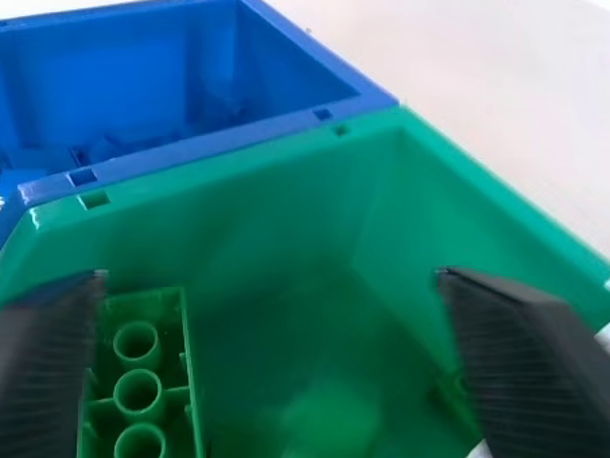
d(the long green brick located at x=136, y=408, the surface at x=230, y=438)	4.0 centimetres.
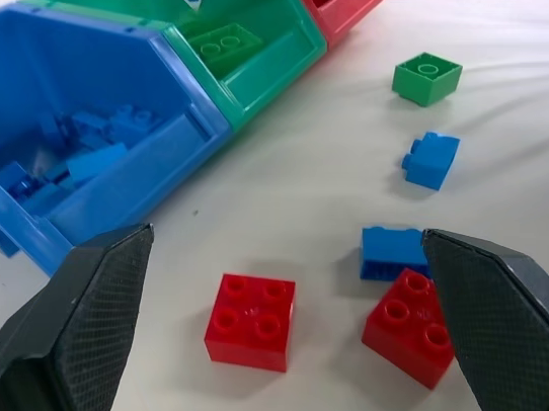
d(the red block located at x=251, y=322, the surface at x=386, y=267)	6.7 centimetres.
